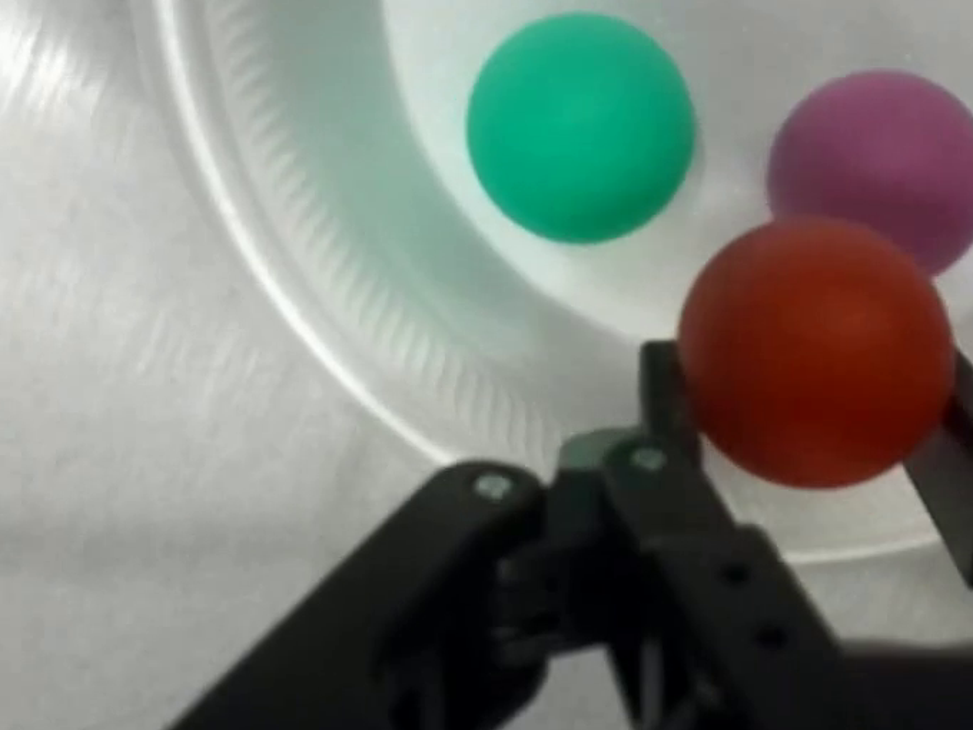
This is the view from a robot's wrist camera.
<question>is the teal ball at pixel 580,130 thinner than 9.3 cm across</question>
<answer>yes</answer>
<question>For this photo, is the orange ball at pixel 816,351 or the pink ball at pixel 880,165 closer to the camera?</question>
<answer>the orange ball</answer>
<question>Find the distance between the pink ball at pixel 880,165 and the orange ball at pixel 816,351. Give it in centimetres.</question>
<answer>4.7 cm</answer>
